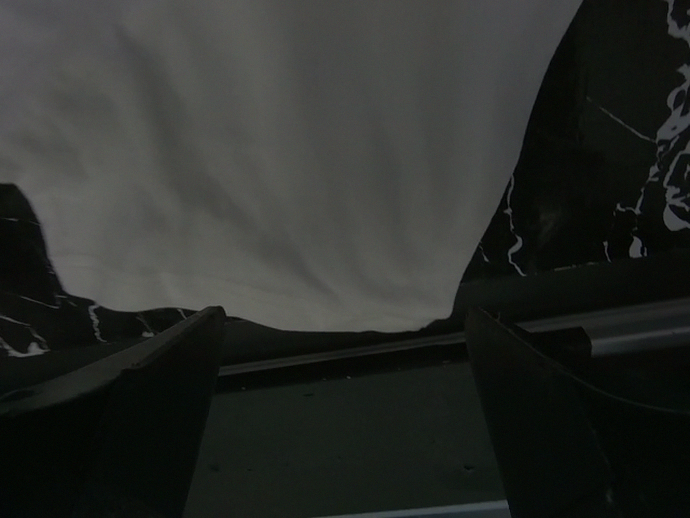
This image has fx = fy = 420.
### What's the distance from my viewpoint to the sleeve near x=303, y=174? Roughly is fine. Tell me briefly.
Around 16 centimeters.

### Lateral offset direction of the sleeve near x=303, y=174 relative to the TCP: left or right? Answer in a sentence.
The answer is left.

